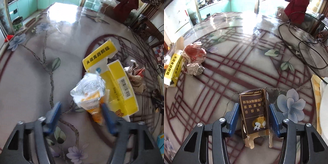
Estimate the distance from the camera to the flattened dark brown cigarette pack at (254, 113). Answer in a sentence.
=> It's roughly 9.8 cm from the lens.
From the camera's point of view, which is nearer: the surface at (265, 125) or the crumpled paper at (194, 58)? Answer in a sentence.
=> I'd say the surface at (265, 125).
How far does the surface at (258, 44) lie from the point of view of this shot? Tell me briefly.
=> About 19.1 cm.
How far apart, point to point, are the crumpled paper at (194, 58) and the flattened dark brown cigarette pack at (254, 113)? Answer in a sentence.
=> It comes to 18.6 cm.
